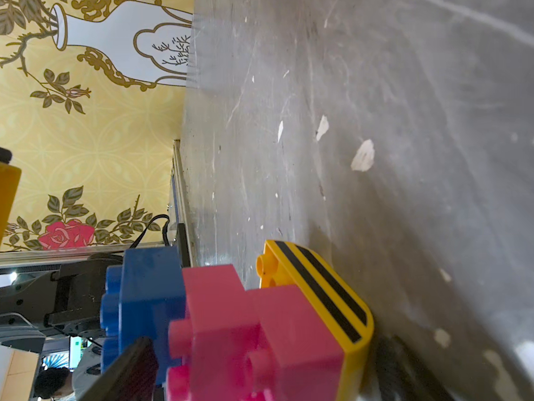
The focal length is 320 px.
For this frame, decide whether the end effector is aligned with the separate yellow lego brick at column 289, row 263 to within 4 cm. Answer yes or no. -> Yes
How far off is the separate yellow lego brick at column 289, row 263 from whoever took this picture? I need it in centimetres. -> 10.5 cm
